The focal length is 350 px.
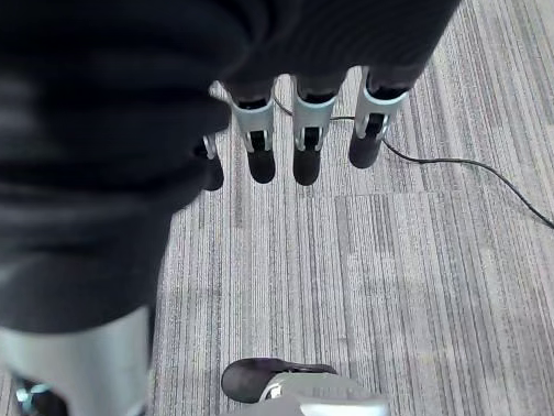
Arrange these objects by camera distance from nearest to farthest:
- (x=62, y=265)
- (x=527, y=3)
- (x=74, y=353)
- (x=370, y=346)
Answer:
(x=62, y=265) < (x=74, y=353) < (x=370, y=346) < (x=527, y=3)

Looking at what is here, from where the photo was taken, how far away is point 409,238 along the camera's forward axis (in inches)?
26.14

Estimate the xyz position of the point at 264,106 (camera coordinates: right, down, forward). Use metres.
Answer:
(-0.006, -0.047, 0.164)

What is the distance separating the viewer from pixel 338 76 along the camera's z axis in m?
0.128

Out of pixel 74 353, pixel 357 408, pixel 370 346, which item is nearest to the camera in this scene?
pixel 74 353

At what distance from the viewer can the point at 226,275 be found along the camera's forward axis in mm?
629

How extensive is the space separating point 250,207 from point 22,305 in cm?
61.1

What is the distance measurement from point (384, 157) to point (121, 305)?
72.3cm

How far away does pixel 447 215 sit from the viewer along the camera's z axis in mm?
682

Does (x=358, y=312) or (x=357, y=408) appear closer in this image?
(x=357, y=408)

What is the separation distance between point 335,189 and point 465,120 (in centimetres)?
33.0

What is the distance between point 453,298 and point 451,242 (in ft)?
0.351

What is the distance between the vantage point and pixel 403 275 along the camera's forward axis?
635mm

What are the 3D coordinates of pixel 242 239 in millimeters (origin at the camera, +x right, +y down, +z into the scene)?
(-66, 61, 652)

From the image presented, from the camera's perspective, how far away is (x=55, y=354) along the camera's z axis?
8.7 centimetres

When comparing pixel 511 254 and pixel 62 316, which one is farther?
pixel 511 254

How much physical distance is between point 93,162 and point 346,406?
28.1 cm

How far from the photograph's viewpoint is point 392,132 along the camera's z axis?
2.520ft

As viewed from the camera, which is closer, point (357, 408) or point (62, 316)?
point (62, 316)

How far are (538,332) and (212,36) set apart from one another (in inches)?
29.66

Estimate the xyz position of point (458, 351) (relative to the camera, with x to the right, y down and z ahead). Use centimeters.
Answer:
(31.6, 25.0, 58.6)

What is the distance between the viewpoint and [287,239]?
656 mm

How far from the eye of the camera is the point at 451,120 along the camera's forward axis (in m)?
0.774
